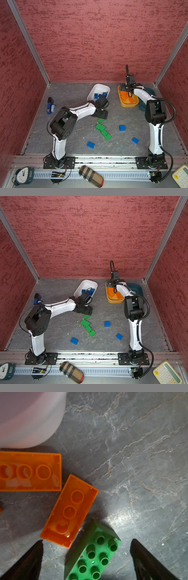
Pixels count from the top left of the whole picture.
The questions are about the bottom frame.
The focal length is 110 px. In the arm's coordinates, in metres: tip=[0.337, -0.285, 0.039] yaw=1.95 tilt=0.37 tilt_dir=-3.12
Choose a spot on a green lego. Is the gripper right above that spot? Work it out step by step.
Green lego: at (94, 551)
Going straight down, the gripper lands at: (83, 532)
Offset right in the image ≈ 0.009 m
Offset up in the image ≈ -0.011 m
Image right, in the arm's axes = (cos(yaw), sin(yaw)) = (cos(1.95), sin(1.95)) = (-0.370, 0.929)
Image up, in the arm's axes = (-sin(yaw), cos(yaw)) = (-0.929, -0.370)
Move = offset right × image right + offset up × image up = 0.009 × (-0.370, 0.929) + (-0.011) × (-0.929, -0.370) = (0.007, 0.012) m
Goal = tip + move = (0.337, -0.285) + (0.007, 0.012) = (0.344, -0.273) m
Length of the move = √(0.007² + 0.012²) = 0.014 m
Lined up (within 0.02 m)? 0.014 < 0.02, so yes
